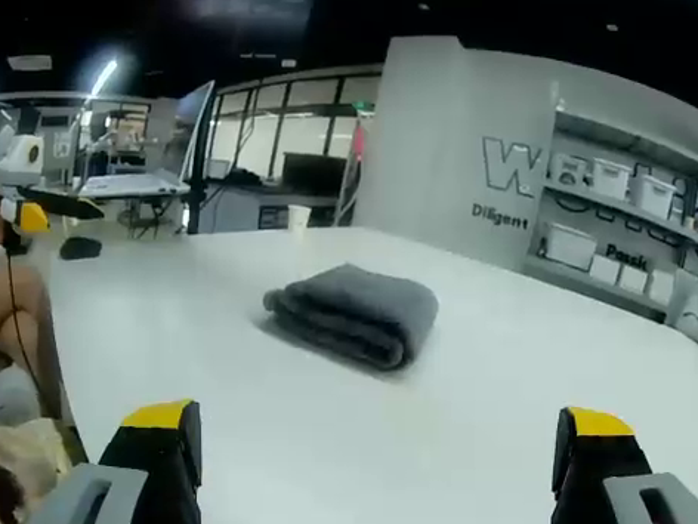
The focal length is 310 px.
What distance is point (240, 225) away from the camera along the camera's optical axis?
240.0 cm

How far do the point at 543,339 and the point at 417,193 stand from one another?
8.227 feet

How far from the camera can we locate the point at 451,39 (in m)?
2.365

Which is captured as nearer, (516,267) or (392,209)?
(516,267)

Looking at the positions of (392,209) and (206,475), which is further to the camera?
(392,209)

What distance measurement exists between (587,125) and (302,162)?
3.144 m

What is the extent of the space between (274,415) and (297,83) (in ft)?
15.585

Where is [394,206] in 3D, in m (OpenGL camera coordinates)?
(0.431, 0.534, -2.972)

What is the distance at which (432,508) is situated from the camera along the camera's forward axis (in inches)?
6.41

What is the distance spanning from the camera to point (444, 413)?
27.1cm

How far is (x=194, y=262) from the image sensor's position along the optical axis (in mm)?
558

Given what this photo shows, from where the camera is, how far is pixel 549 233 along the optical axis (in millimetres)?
1963

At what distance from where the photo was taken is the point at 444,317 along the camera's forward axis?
52.0cm

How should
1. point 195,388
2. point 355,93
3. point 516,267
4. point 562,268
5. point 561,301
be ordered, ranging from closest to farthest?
point 195,388, point 561,301, point 562,268, point 516,267, point 355,93

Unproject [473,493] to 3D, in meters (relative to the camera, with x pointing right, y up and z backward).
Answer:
(0.091, -0.174, -0.174)

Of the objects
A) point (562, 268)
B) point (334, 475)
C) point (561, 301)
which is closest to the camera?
point (334, 475)

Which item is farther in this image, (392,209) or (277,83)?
(277,83)

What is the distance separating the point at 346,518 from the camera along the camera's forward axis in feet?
0.496

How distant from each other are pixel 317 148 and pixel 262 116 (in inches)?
52.78

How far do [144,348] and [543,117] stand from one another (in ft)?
9.737

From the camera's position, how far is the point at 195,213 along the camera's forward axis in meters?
0.808

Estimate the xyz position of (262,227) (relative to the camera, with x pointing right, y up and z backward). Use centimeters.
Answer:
(-69.1, 27.7, -243.6)

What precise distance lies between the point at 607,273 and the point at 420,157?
6.263 feet
